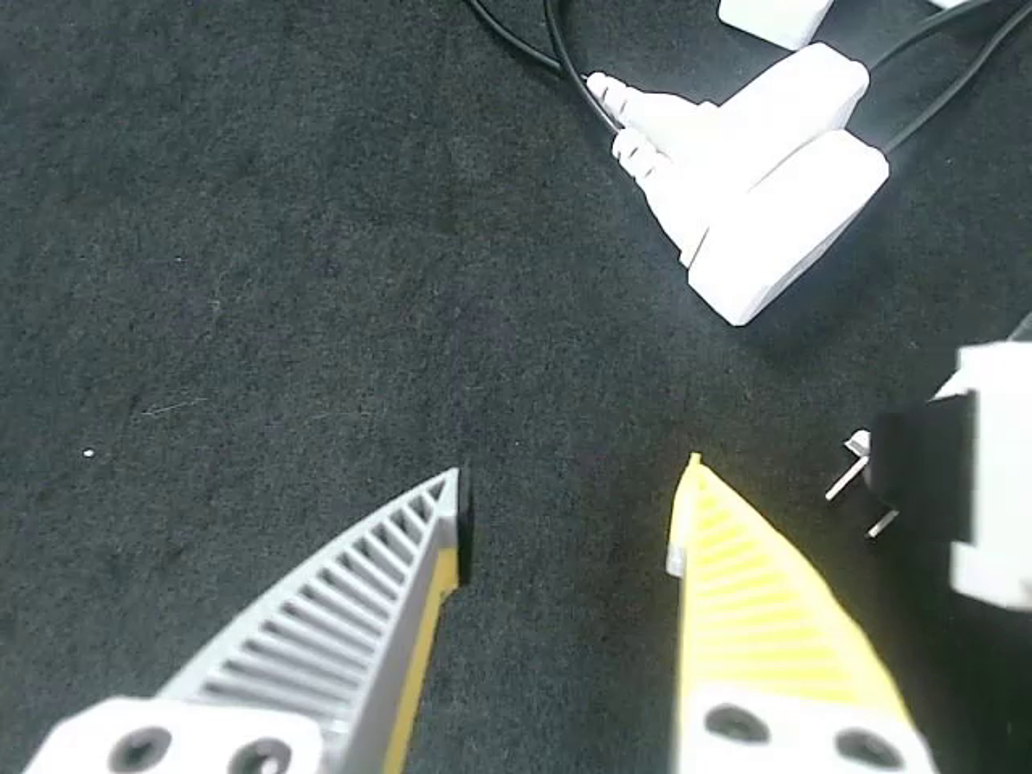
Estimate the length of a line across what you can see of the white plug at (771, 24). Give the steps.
Actual span: about 2.6 cm
Edges: (729, 24), (819, 24)
Span in pixels = 819 - 729 = 90 px
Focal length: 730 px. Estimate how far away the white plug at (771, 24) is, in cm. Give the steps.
Distance from the camera = focal length * actual span / span in pixels = 730 * 2.6 / 90 = 21.1 cm
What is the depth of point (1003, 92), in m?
0.21
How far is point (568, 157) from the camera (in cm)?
21.7
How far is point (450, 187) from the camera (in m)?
0.22
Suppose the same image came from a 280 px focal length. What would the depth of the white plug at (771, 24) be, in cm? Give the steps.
Distance from the camera = focal length * actual span / span in pixels = 280 * 2.6 / 90 = 8.1 cm
